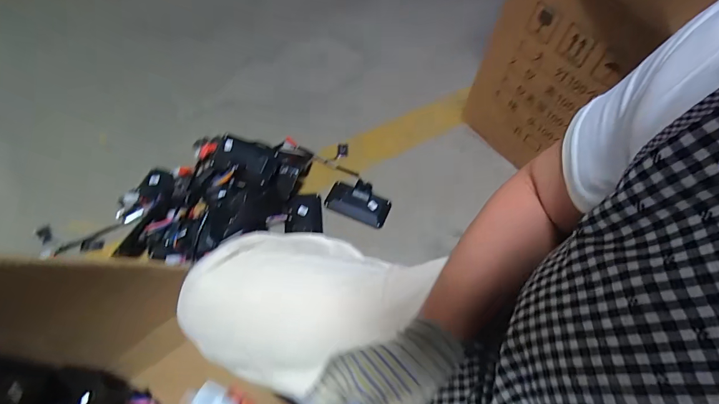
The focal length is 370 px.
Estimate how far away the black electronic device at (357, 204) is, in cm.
96.8
